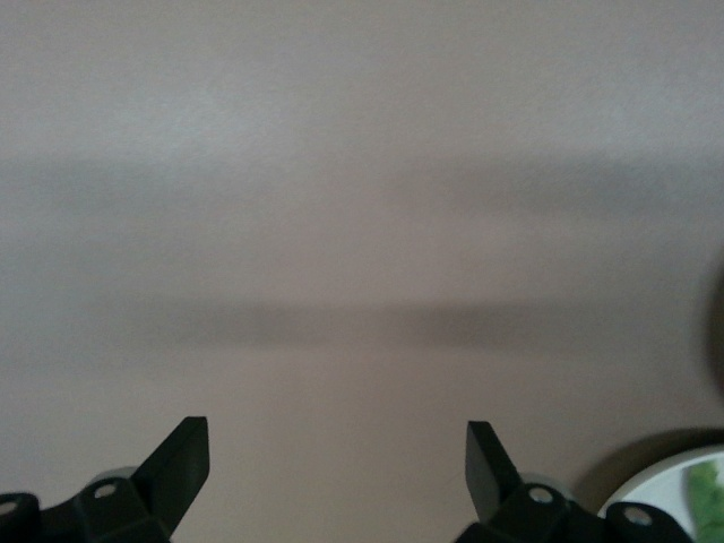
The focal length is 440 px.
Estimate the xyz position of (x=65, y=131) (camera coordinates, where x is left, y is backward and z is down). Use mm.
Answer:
(188, -272, -91)

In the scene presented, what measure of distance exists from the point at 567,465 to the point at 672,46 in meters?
0.270

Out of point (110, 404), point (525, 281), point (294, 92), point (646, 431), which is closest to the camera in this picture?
point (294, 92)

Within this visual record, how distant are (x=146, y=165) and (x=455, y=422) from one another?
0.266m

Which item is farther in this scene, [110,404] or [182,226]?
[110,404]

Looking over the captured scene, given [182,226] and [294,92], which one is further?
[182,226]

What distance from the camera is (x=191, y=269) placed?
0.950 ft

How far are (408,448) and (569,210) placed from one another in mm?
194

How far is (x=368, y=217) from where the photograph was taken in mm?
272

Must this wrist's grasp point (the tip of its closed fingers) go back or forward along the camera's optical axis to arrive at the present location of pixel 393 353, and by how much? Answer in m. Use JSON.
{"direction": "forward", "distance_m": 0.131}

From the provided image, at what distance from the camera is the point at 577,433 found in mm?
301

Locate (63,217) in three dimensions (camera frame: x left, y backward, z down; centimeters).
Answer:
(19.9, -28.7, -3.9)

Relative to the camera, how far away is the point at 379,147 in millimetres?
261

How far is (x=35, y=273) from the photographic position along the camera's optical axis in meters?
0.299

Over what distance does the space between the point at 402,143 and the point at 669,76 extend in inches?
5.94

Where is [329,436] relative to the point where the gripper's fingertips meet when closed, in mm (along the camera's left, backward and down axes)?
(15, -151, 53)

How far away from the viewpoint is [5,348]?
12.44 inches

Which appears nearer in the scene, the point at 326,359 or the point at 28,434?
the point at 326,359

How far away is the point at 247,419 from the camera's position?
0.316m

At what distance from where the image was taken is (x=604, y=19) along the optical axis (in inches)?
9.28

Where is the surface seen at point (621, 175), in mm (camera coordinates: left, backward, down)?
(-150, -256, -59)

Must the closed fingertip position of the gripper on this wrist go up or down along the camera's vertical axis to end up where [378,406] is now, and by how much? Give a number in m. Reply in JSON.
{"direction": "down", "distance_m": 0.029}

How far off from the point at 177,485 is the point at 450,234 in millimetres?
200

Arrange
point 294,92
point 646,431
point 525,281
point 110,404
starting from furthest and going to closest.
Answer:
point 110,404 → point 646,431 → point 525,281 → point 294,92

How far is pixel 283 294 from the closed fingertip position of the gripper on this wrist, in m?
0.142

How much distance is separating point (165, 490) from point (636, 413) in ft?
0.976

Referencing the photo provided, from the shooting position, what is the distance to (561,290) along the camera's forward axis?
0.276 m
